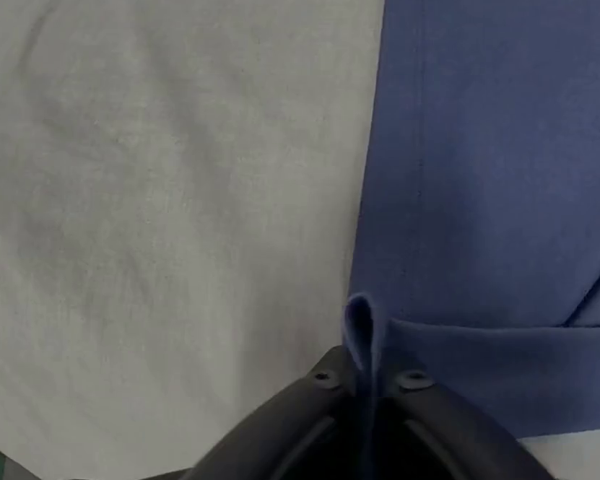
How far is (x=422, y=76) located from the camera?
6.11 inches

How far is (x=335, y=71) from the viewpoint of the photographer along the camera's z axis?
166 millimetres

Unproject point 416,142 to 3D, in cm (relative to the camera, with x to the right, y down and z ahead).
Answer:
(4.3, -3.5, 14.3)

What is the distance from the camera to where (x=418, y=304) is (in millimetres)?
121

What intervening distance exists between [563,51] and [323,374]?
0.568 ft

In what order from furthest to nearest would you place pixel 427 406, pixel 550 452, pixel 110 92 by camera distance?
pixel 110 92 > pixel 550 452 > pixel 427 406

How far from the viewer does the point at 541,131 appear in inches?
5.28

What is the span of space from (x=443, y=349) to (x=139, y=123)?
152mm

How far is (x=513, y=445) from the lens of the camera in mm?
64

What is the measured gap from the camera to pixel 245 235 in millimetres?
142

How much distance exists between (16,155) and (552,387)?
0.248 m

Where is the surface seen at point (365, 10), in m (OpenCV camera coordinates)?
(0.030, -0.113, 0.180)

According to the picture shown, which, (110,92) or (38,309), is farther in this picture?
(110,92)

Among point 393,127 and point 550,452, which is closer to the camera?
point 550,452

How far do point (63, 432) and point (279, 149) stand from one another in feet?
0.437

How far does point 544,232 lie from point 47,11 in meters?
0.342

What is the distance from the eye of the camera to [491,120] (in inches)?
5.54

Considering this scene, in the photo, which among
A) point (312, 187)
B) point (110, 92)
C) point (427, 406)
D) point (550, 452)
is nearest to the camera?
point (427, 406)

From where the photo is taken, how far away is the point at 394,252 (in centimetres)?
12.9

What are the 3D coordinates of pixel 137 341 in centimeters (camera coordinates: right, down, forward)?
(-5.6, 3.5, 13.4)

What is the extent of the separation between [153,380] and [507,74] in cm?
18.0

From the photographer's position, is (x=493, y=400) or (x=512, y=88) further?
(x=512, y=88)

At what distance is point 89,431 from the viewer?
0.124 metres
